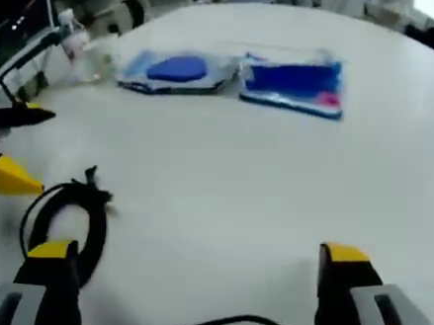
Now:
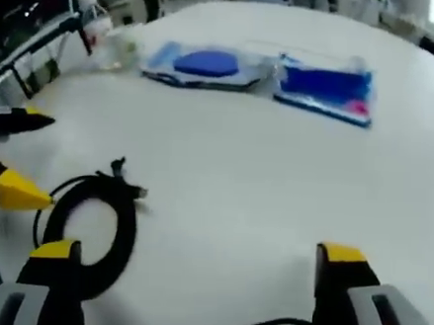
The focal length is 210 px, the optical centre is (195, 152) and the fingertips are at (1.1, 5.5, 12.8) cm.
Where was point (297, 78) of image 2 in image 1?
[263, 76]
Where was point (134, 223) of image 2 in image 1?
[104, 226]
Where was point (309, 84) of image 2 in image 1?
[277, 81]
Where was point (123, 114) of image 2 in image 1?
[99, 124]
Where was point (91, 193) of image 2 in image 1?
[69, 199]
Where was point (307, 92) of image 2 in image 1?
[275, 89]
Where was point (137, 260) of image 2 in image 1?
[108, 259]
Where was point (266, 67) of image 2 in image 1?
[233, 68]
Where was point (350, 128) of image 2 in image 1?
[321, 122]
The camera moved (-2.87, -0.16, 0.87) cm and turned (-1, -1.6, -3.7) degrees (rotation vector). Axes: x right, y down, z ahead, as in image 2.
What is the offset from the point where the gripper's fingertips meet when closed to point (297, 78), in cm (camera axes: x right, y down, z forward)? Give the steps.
In image 1: (263, 76)
Lens distortion: too large to triangulate
Depth ≈ 22.7 cm
Right of the camera ≈ 12.6 cm
Down from the camera ≈ -9.2 cm
From the fingertips = (right, down, depth) − fingertips = (12.6, -9.2, 22.7) − (1.1, 5.5, 12.8) = (11.5, -14.7, 9.9) cm
Between the fingers? no
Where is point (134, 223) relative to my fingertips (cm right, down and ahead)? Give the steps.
In image 1: (104, 226)
Lens distortion: too large to triangulate
Depth ≈ 15.6 cm
Right of the camera ≈ -4.9 cm
Down from the camera ≈ 5.7 cm
From the fingertips = (right, down, depth) − fingertips = (-4.9, 5.7, 15.6) − (1.1, 5.5, 12.8) = (-6.0, 0.2, 2.8) cm
Between the fingers? no
